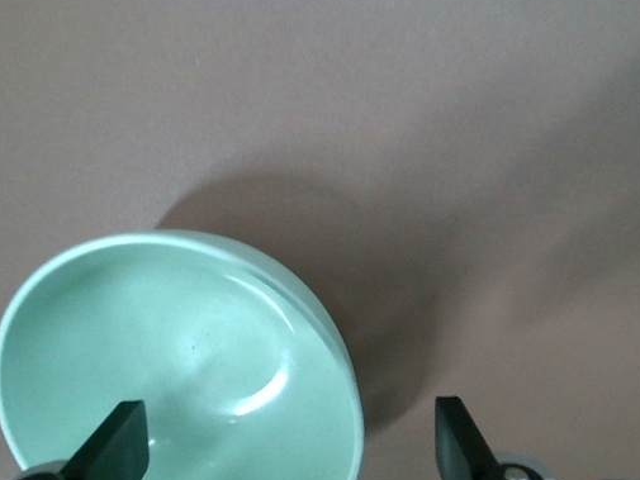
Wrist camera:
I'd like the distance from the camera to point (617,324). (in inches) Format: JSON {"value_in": 7.8}
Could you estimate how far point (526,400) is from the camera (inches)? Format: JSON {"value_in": 8.4}
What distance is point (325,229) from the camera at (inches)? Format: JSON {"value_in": 8.1}
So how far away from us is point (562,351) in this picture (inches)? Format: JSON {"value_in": 8.1}
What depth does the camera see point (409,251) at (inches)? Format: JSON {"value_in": 8.0}
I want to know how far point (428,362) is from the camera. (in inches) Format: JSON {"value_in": 8.5}
